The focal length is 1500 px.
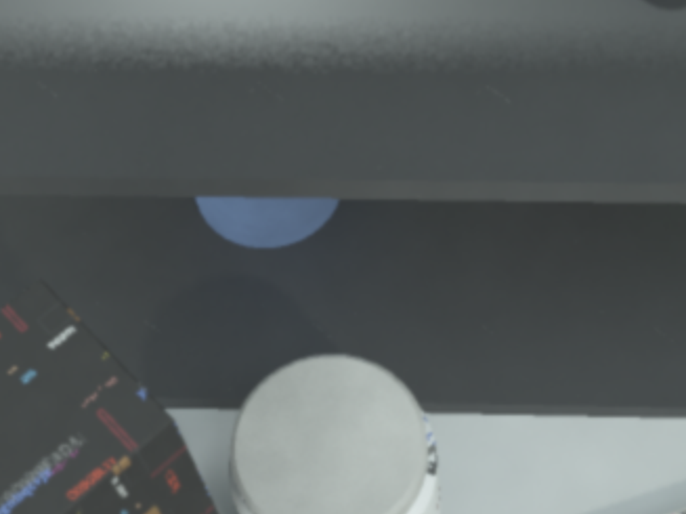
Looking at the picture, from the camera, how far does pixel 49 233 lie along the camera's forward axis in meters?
0.683

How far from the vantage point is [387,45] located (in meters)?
0.494

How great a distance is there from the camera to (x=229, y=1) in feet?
1.664

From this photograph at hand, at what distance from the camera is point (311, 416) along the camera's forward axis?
1.742 ft

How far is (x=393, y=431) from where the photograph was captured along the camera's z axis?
1.726ft

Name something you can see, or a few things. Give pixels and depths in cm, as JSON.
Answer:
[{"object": "jar", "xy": [338, 487], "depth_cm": 51.8}, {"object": "box", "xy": [68, 500], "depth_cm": 41.8}]

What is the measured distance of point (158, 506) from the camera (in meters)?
0.461
